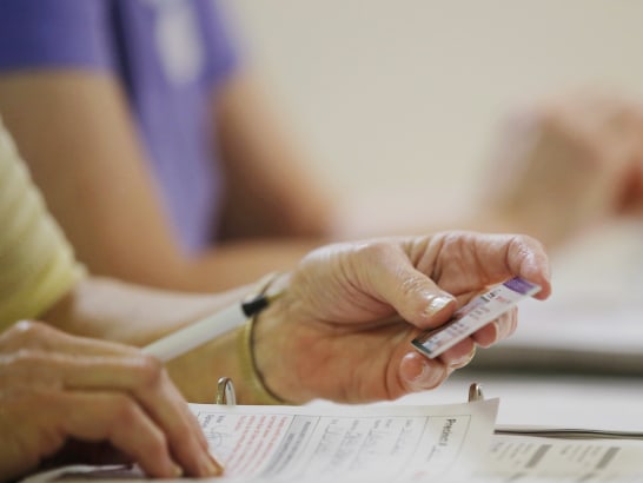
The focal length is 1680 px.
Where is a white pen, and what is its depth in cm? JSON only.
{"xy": [207, 328], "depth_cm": 80.3}
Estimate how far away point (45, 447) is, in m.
0.71
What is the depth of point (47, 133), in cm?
92.4
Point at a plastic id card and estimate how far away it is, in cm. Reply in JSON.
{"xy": [475, 316], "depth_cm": 70.0}
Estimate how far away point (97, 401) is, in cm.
69.8
